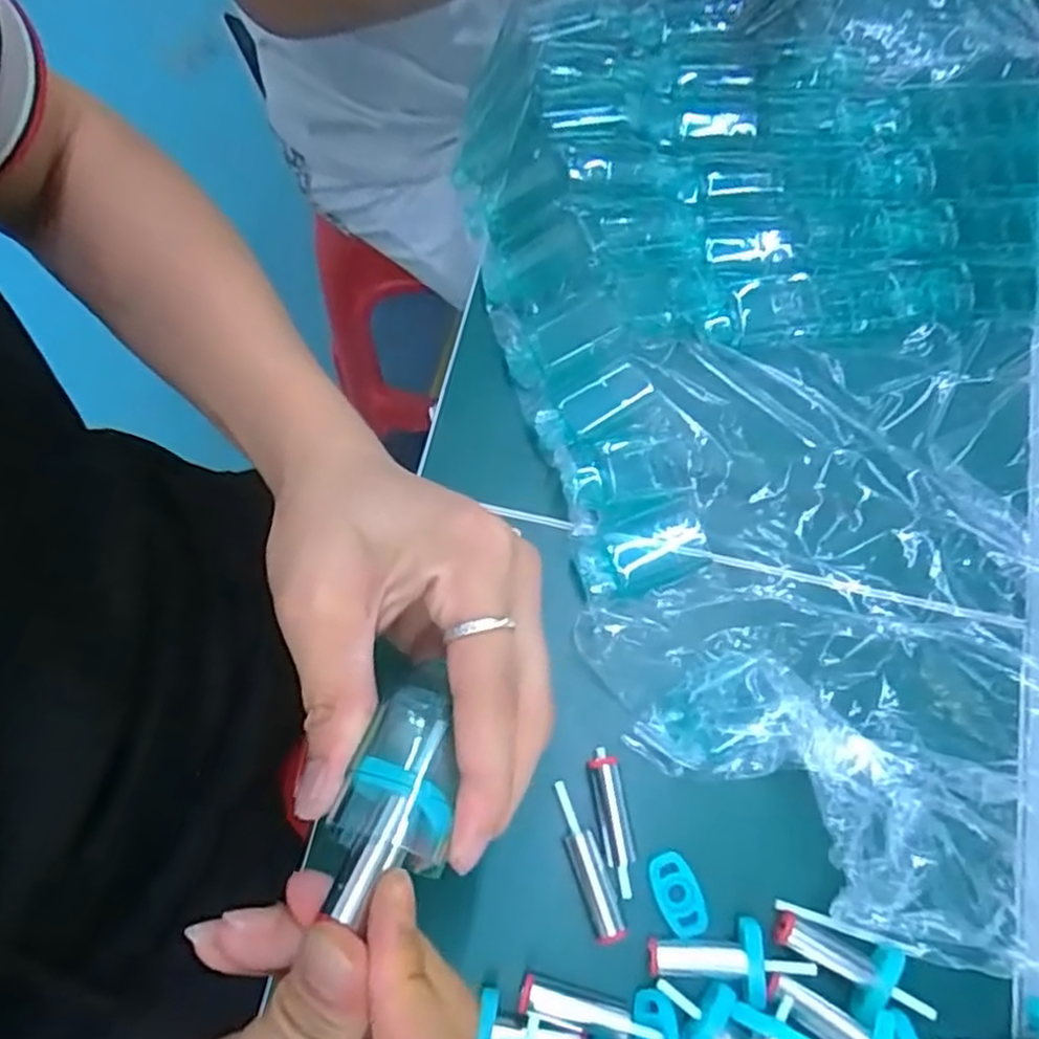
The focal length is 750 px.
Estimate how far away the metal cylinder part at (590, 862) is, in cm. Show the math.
Edge pixels: (561, 780), (614, 943)
Actual size ≈ 7.2 cm
Apparent size = √((614 − 561)² + (943 − 780)²) = 171 px
Depth = focal length × actual size / apparent size = 750 × 7.2 / 171 = 31.6 cm
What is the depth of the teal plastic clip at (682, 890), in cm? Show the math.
Edge pixels: (661, 852), (696, 938)
Actual size ≈ 3.8 cm
Apparent size = √((696 − 661)² + (938 − 852)²) = 93 px
Depth = focal length × actual size / apparent size = 750 × 3.8 / 93 = 30.6 cm
